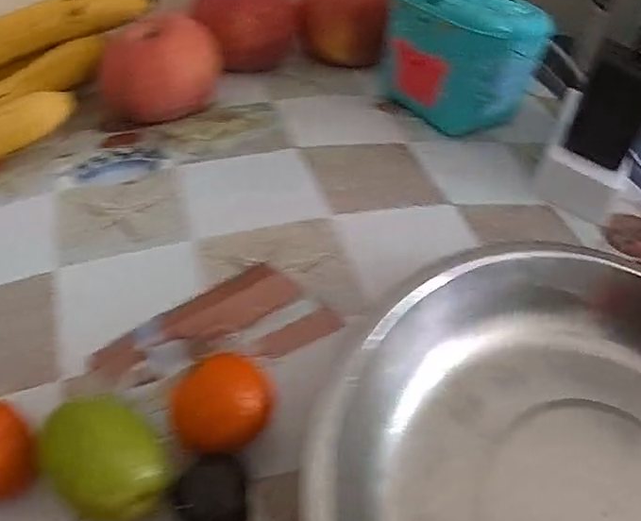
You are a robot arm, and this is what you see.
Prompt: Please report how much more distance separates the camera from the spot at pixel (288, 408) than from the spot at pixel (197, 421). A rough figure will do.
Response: 3 cm

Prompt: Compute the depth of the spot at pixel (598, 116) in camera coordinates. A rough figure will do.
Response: 28 cm

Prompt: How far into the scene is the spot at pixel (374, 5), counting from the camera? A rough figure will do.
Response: 38 cm

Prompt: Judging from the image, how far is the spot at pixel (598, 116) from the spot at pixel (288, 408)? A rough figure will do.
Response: 22 cm

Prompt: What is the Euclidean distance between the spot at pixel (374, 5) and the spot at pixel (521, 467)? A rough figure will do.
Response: 31 cm

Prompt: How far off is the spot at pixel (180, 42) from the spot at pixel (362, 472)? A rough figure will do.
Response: 26 cm

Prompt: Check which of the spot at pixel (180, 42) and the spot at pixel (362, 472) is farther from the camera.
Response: The spot at pixel (180, 42)

